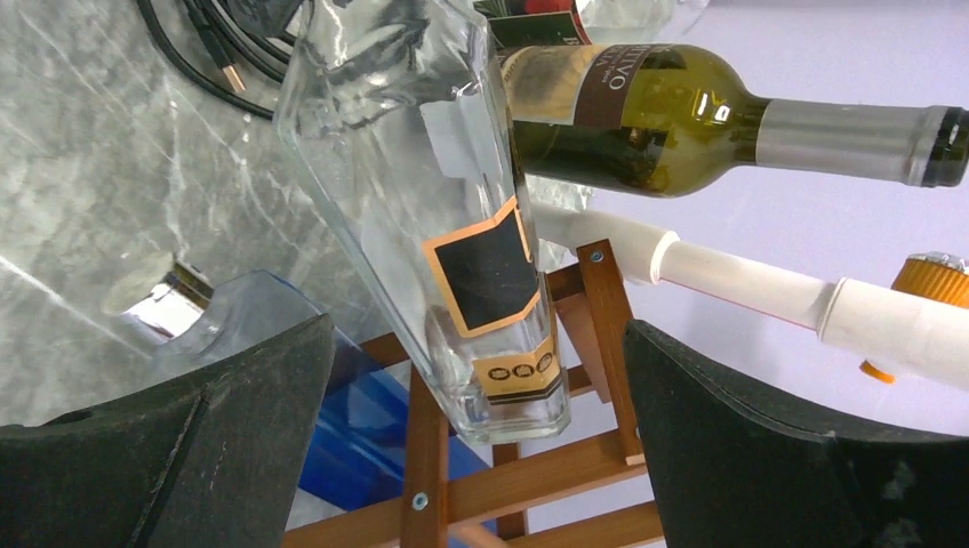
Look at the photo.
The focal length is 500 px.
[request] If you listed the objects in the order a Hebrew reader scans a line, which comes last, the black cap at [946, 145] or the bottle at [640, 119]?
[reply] The bottle.
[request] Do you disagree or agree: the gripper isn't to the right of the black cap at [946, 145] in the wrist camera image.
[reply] Agree.
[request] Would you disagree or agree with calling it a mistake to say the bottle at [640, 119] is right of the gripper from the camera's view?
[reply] Disagree.
